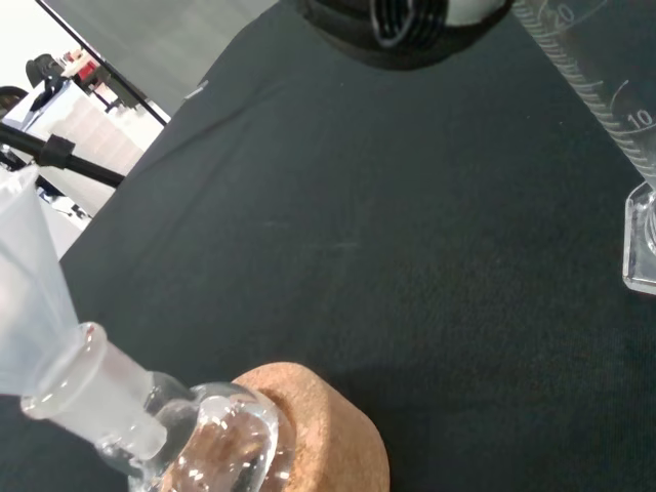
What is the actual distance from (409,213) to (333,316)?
5.9cm

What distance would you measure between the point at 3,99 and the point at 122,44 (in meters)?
1.05

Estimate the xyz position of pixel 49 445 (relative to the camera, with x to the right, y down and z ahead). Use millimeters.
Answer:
(-165, 117, 371)

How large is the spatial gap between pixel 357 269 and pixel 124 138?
2738mm

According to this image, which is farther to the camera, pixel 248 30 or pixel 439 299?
pixel 248 30

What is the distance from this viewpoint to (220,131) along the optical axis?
2.001 feet

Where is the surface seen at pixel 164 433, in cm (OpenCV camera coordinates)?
(-4.5, 5.1, 17.2)

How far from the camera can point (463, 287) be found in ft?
0.74

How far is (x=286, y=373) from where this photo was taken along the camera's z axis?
0.20 meters

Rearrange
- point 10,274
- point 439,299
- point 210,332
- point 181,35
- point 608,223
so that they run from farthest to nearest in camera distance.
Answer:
point 181,35
point 210,332
point 439,299
point 608,223
point 10,274

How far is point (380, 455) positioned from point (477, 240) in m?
0.09

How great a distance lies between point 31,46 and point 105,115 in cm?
268.5

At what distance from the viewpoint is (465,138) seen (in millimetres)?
296

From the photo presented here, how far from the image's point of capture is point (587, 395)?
165 mm

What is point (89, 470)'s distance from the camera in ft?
1.04

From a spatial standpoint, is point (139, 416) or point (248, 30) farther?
point (248, 30)

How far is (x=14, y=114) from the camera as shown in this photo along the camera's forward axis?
2.72 m

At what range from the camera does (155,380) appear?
173 millimetres

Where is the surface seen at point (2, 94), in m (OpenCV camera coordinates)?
(-1.610, -0.748, 3.101)

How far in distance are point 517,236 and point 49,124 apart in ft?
8.55

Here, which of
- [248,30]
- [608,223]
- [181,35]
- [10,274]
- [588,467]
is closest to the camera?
[10,274]

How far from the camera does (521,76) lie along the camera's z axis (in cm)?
30.2

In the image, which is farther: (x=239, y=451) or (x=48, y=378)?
(x=239, y=451)
